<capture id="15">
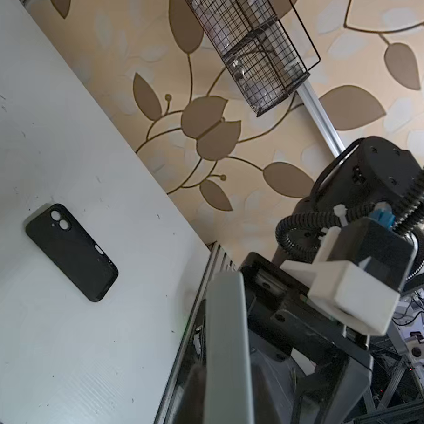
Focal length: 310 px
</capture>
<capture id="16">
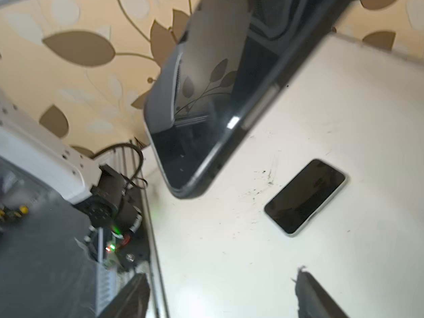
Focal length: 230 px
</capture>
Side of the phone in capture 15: left.
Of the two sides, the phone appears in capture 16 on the right.
